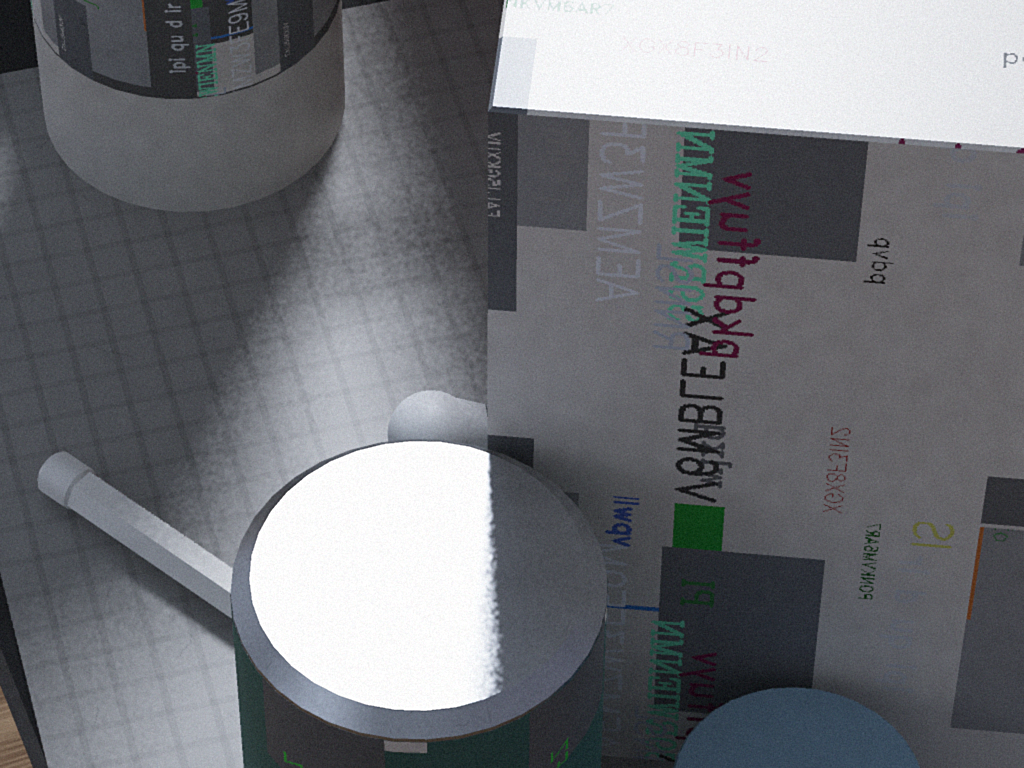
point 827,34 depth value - 77.2 centimetres
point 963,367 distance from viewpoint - 80.1 centimetres
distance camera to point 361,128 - 103.6 centimetres
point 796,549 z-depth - 85.0 centimetres
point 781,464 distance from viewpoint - 82.9 centimetres
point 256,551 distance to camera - 81.1 centimetres
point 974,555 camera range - 84.5 centimetres
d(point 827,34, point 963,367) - 7.4 centimetres
